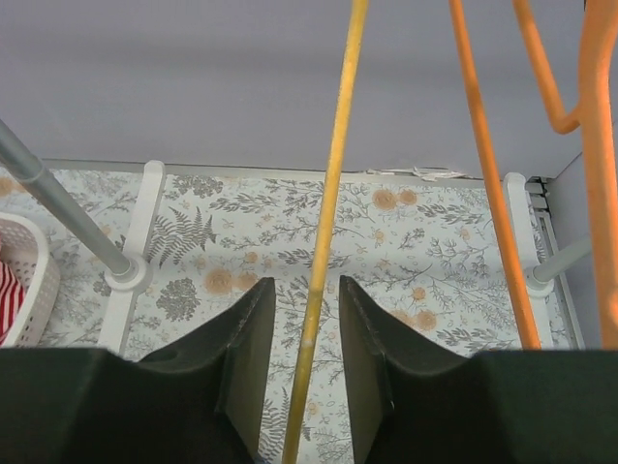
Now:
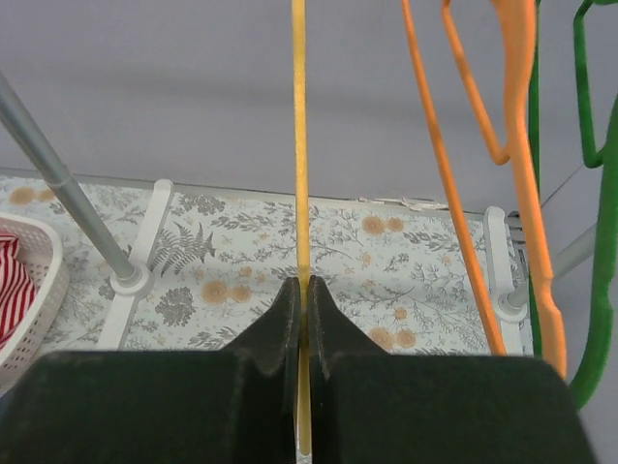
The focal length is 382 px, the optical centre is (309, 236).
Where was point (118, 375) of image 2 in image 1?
on the gripper
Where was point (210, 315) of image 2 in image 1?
[216, 306]
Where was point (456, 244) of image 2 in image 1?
[474, 215]
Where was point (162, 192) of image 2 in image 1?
[153, 174]
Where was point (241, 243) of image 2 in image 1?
[244, 227]
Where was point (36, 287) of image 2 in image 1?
[24, 287]
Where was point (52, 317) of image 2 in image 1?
[45, 319]
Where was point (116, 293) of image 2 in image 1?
[112, 288]
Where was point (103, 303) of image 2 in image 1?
[99, 300]
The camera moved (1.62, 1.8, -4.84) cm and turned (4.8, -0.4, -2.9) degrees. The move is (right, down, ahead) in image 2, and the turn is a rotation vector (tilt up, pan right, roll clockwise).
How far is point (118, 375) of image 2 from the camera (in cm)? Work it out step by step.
Match in image 1: it moves with the camera, so can't triangulate
Depth by eye: about 3.4 cm
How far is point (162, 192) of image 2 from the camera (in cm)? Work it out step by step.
Match in image 1: (153, 174)
Lens distortion: small
Without the rotation = (153, 174) rotated by (-4.8, 0.4, 2.9) degrees = (160, 199)
Parallax in y = 199 - 192 = 7 px, too small to triangulate
Depth by eye: about 65.6 cm
